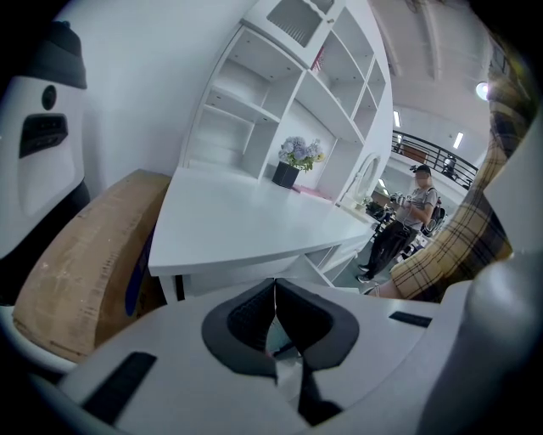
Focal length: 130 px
Q1. Depth to the shelves at 288,103, please. Report lengths in centimetres. Not visible? Then just say 'N/A'.
A1. approximately 37.6 cm

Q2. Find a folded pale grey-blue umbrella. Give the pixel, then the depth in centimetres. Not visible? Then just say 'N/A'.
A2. N/A

